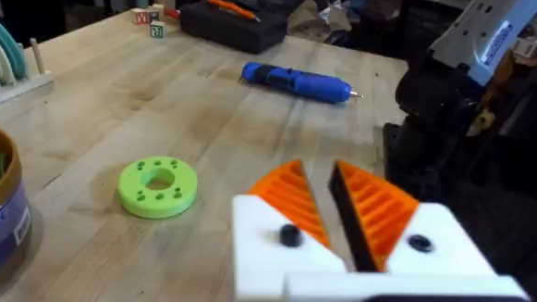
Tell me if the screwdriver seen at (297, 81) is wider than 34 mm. Yes.
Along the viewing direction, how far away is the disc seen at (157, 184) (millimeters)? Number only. 398
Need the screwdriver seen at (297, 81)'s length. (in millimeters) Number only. 234
